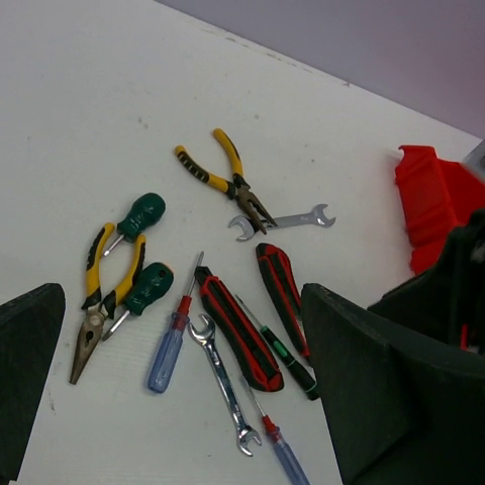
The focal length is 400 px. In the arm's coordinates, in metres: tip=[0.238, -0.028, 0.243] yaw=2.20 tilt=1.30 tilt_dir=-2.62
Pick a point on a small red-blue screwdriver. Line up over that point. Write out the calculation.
Small red-blue screwdriver: pixel (280, 449)
Spot straight below the gripper: (92, 364)
Gap right in the image ≈ 0.195 m
Gap up in the image ≈ -0.077 m
Image right, in the arm's axes = (cos(yaw), sin(yaw)) = (cos(2.20), sin(2.20)) = (-0.589, 0.808)
Image up, in the arm's axes = (-sin(yaw), cos(yaw)) = (-0.808, -0.589)
Move = gap right * image right + gap up * image up = 0.195 * (-0.589, 0.808) + (-0.077) * (-0.808, -0.589) = (-0.053, 0.203) m
New position = tip + move = (0.238, -0.028) + (-0.053, 0.203) = (0.185, 0.175) m
Distance to move = sqrt((-0.053)^2 + 0.203^2) = 0.210 m
Lined up before moving (within 0.02 m)? 0.210 >= 0.02, so no
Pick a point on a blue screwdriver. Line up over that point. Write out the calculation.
Blue screwdriver: pixel (169, 349)
Spot straight below the gripper: (92, 364)
Gap right in the image ≈ 0.072 m
Gap up in the image ≈ 0.017 m
Image right, in the arm's axes = (cos(yaw), sin(yaw)) = (cos(2.20), sin(2.20)) = (-0.589, 0.808)
Image up, in the arm's axes = (-sin(yaw), cos(yaw)) = (-0.808, -0.589)
Move = gap right * image right + gap up * image up = 0.072 * (-0.589, 0.808) + 0.017 * (-0.808, -0.589) = (-0.056, 0.048) m
New position = tip + move = (0.238, -0.028) + (-0.056, 0.048) = (0.182, 0.020) m
Distance to move = sqrt((-0.056)^2 + 0.048^2) = 0.074 m
Lined up before moving (within 0.02 m)? 0.074 >= 0.02, so no
